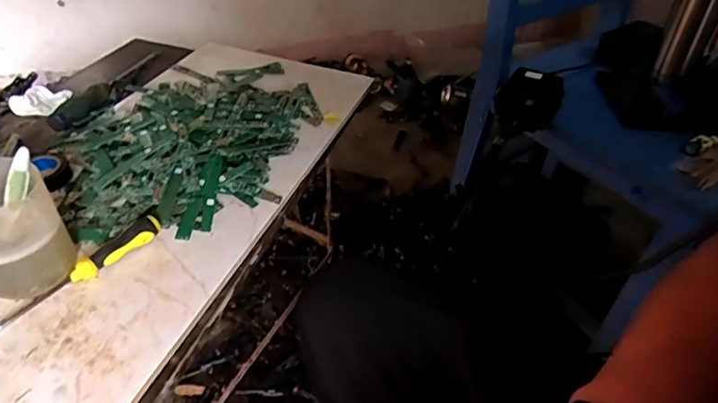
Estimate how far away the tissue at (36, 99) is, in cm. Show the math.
Edge pixels: (9, 98), (70, 98)
Actual size ≈ 8.3 cm
Size in the image = 70 - 9 = 61 px
Focal length ≈ 510 px
Depth = focal length · actual size / size in the image = 510 · 8.3 / 61 = 69.4 cm
